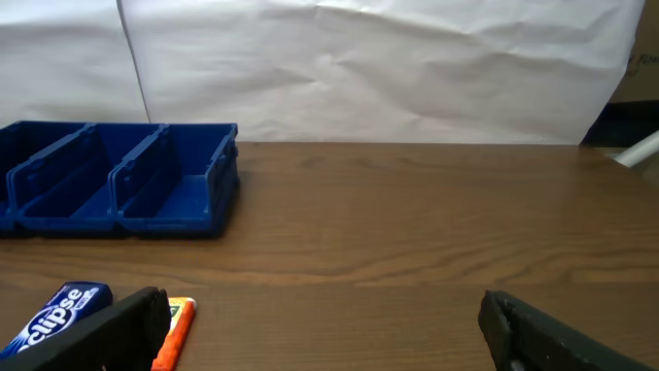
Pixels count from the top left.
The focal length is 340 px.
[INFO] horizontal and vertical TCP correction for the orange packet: left by 5 inches, down by 6 inches
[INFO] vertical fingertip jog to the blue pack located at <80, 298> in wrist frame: down by 5 inches
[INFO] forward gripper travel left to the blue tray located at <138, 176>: 10 inches
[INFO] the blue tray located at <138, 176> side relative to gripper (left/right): left
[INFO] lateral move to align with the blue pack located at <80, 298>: left by 8 inches
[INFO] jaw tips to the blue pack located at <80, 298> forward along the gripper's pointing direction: 5 inches
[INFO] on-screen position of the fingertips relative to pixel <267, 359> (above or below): above
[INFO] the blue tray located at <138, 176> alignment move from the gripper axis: left by 8 inches, down by 4 inches
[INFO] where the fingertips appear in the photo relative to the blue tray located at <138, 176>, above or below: below
